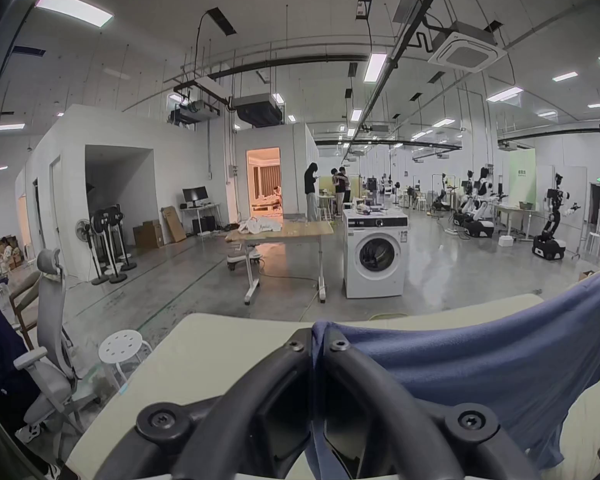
Would you say the spot at (486, 243) sits under 6.8 metres away from the camera? -> Yes
Let me know the depth of the spot at (151, 160). -> About 4.27 metres
please estimate depth for the spot at (223, 213) -> About 6.50 metres
